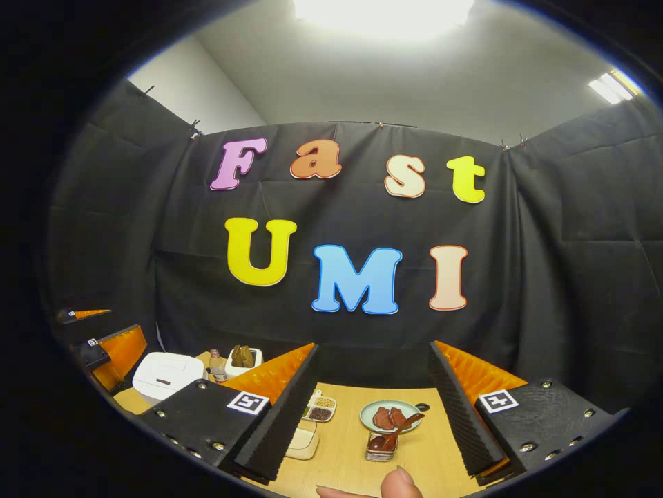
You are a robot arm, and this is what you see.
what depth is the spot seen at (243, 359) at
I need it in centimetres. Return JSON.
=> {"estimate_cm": 62.3}
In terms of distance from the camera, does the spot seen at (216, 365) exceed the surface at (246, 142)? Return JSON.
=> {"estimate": false}
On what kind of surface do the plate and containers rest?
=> A light wooden tabletop.
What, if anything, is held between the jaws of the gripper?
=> Nothing; the jaws are open.
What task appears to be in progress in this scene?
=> The task appears to involve preparing or handling food.
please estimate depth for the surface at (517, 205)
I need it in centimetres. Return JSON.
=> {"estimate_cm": 72.7}
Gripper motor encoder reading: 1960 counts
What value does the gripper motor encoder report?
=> The gripper motor encoder reports 1960 counts.
